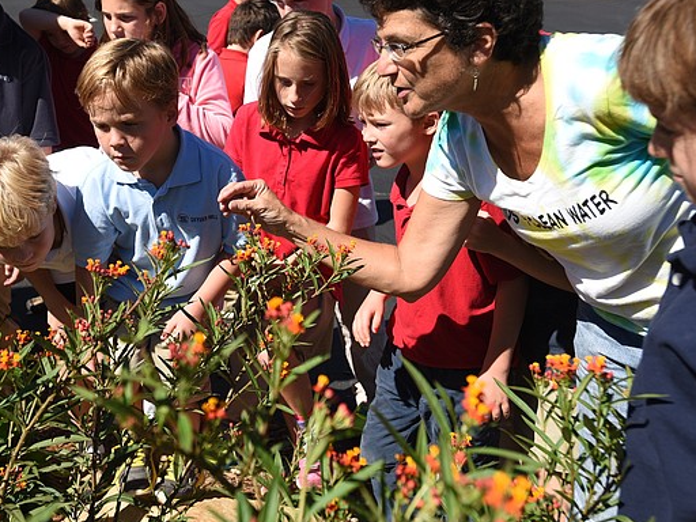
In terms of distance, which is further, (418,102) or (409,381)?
(409,381)

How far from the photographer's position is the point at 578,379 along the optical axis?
1.93 meters

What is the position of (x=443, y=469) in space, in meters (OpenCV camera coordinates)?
(0.11, 0.23, 1.09)

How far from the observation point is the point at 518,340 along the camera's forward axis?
284 centimetres

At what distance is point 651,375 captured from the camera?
55.2 inches

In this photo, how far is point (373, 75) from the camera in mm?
3086

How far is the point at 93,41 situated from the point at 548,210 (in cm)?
249

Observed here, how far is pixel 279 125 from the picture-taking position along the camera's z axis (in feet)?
11.5

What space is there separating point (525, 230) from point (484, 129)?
0.25m

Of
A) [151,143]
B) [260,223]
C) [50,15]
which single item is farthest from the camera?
[50,15]

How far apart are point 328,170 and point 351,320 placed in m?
0.60

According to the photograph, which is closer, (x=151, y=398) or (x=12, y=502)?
(x=151, y=398)

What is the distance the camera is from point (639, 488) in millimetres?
1458

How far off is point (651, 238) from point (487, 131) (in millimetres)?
418

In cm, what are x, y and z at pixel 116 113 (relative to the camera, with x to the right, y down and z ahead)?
(-71, -46, 296)

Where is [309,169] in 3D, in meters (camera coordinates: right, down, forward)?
(-0.14, -0.33, 3.49)

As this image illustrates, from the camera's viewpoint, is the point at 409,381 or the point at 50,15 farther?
the point at 50,15

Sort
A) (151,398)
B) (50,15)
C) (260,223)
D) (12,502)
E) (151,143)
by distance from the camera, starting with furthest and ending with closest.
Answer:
1. (50,15)
2. (151,143)
3. (260,223)
4. (12,502)
5. (151,398)

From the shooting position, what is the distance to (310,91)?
3.48 m

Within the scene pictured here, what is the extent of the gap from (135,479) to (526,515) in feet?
6.88

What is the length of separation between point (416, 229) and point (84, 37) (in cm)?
214

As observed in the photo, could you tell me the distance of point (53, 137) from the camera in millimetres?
3595

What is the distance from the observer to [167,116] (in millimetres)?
3095
